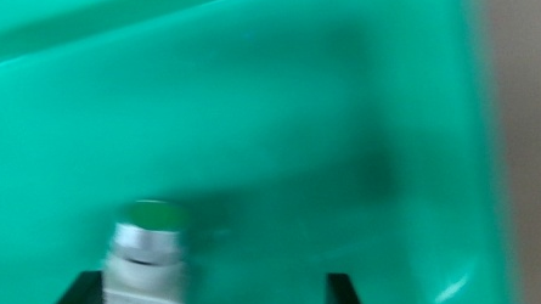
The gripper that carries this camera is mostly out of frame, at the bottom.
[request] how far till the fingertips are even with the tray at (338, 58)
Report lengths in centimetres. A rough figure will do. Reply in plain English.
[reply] The approach depth from the fingertips to the tray at (338, 58) is about 3 cm.
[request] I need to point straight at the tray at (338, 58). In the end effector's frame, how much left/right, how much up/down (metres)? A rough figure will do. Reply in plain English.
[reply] Aligning the claw with the tray at (338, 58) in the tool frame takes 0.05 m to the right and 0.08 m up.
